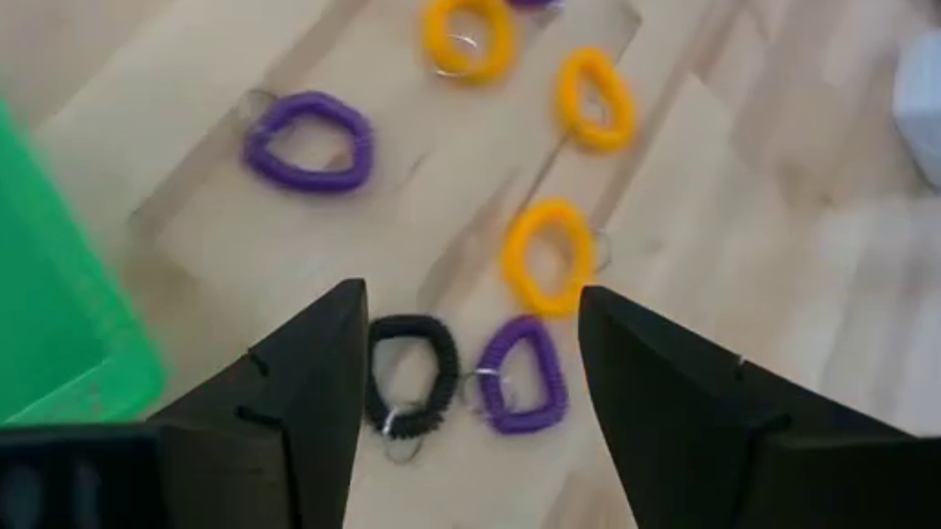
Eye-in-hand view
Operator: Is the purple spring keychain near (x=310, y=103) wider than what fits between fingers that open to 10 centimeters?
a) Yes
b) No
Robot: b
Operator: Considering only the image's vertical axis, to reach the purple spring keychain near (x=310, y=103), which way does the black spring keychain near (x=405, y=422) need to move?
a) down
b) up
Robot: b
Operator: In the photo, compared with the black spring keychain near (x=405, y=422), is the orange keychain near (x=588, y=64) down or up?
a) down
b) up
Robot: b
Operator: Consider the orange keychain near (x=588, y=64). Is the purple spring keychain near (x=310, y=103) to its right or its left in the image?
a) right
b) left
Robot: b
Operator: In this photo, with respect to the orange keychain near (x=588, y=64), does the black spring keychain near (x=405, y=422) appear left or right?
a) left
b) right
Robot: a
